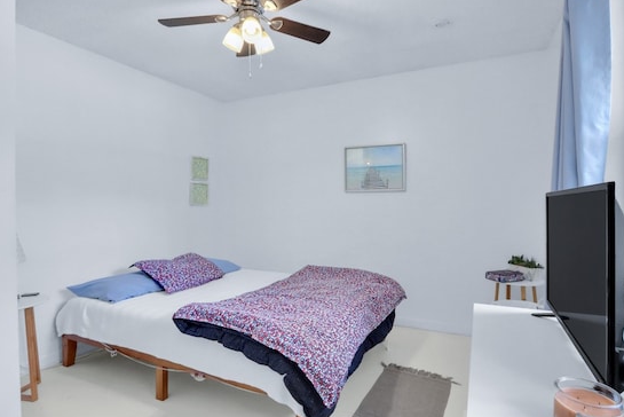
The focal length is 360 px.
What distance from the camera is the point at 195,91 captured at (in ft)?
13.5

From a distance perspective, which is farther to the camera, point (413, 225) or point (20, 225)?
point (413, 225)

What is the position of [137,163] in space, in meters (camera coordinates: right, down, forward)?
(-1.64, -0.43, 3.46)

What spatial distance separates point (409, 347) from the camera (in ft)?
9.98

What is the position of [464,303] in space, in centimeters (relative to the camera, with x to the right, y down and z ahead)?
(142, 88, 333)

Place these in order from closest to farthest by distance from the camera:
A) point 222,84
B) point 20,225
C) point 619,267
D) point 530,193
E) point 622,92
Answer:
1. point 619,267
2. point 622,92
3. point 20,225
4. point 530,193
5. point 222,84

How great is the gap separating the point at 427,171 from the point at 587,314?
256cm

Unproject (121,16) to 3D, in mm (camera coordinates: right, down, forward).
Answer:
(-1297, -1309, 2517)

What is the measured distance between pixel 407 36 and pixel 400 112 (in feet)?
2.95

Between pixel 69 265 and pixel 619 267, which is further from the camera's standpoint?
pixel 69 265

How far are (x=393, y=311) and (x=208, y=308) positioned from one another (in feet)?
4.84

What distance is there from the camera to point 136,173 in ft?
11.3

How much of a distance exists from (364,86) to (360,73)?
0.59 feet

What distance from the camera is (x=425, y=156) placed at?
138 inches

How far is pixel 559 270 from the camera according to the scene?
4.61 ft

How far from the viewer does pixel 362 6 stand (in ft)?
7.73

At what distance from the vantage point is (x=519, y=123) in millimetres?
3134

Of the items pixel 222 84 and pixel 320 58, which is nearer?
pixel 320 58

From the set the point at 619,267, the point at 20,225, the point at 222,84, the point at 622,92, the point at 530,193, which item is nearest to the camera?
the point at 619,267

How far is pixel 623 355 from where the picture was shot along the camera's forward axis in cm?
90

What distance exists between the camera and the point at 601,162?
168 centimetres

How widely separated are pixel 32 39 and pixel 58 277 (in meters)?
1.78

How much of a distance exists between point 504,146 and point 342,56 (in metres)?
1.63
